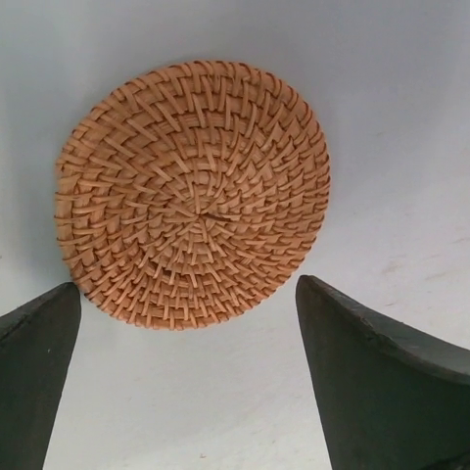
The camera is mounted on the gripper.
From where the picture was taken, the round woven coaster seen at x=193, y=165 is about 13.0 cm away.
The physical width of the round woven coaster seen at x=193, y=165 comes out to 9.4 cm.
